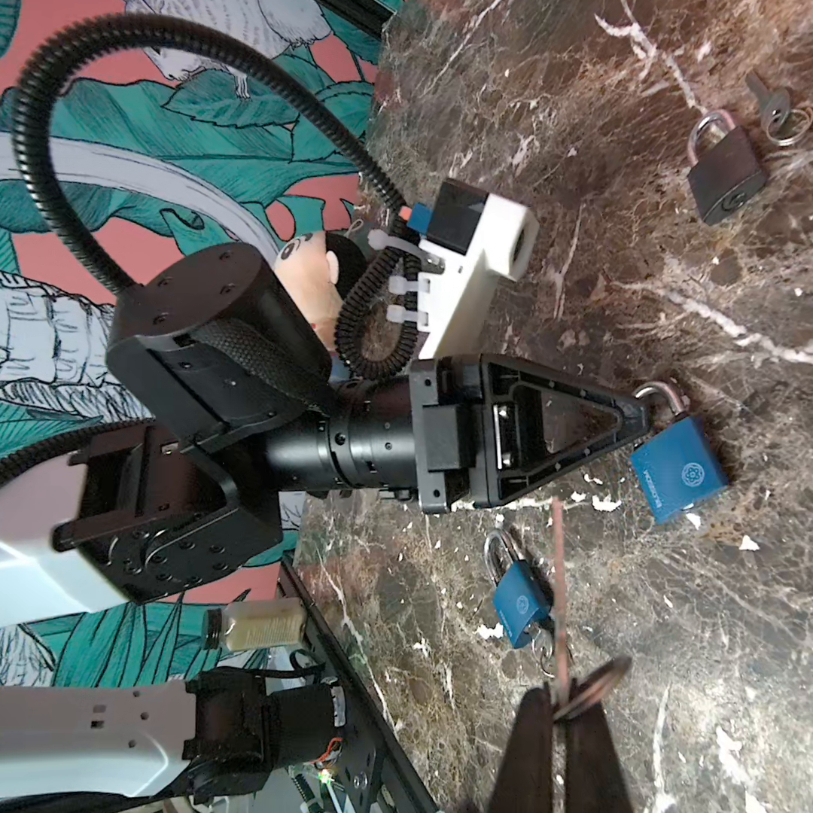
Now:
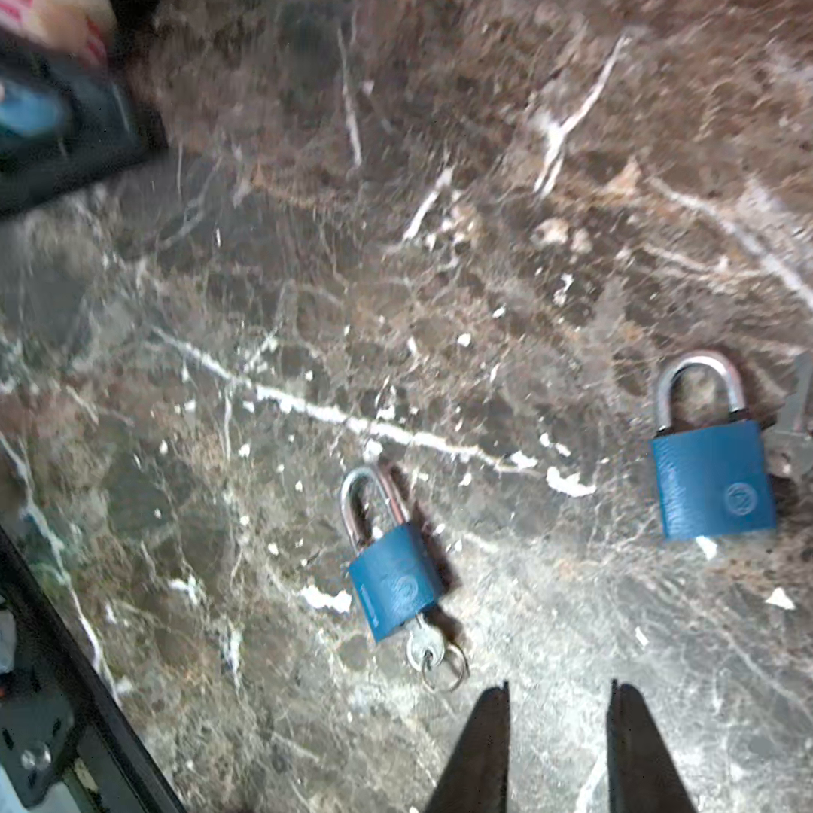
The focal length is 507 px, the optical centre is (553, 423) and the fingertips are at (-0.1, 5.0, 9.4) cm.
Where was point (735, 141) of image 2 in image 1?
[653, 236]
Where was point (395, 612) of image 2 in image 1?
[520, 623]
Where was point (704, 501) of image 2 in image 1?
[671, 484]
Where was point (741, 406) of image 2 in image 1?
[682, 409]
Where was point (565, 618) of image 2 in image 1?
[620, 602]
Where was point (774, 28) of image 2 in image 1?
[660, 156]
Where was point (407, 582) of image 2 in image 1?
[522, 600]
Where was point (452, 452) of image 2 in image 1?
[539, 505]
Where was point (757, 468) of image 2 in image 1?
[702, 449]
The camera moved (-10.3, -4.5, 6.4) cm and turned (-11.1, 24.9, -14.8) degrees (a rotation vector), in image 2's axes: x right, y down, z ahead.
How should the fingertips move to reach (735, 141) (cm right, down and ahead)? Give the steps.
Match in image 1: (653, 236)
Lens distortion: small
With the camera's turn undone = (653, 236) rotated by (11.1, -24.9, 14.8) degrees = (492, 123)
Shift in x = 492 - 735 = -243 px
Pixels from centre = 492 - 553 = -61 px
Depth = (focal length * move right - pixels from centre * move ahead) / shift = (507 * (-10.3) - (-61) * 6.4) / (-243) = (-5222.1 - (-390.4)) / (-243) = -4831.7 / (-243) = 19.9 cm
Right of the camera ≈ 7.2 cm
Down from the camera ≈ -10.4 cm
Offset = (right, down, depth) - fingertips = (7.2, -10.4, 19.9) - (-0.1, 5.0, 9.4) = (7.3, -15.4, 10.5) cm
Between the fingers? no
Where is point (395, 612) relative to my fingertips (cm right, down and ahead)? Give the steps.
Match in image 1: (520, 623)
Lens distortion: small
With the camera's turn undone = (520, 623) rotated by (11.1, -24.9, 14.8) degrees = (242, 491)
Shift in x = 242 - 395 = -153 px
Pixels from centre = 242 - 553 = -311 px
Depth = (focal length * move right - pixels from centre * move ahead) / shift = (507 * (-10.3) - (-311) * 6.4) / (-153) = (-5222.1 - (-1990.4)) / (-153) = -3231.7 / (-153) = 21.1 cm
Right of the camera ≈ -6.6 cm
Down from the camera ≈ 7.3 cm
Offset = (right, down, depth) - fingertips = (-6.6, 7.3, 21.1) - (-0.1, 5.0, 9.4) = (-6.5, 2.3, 11.7) cm
Between the fingers? no
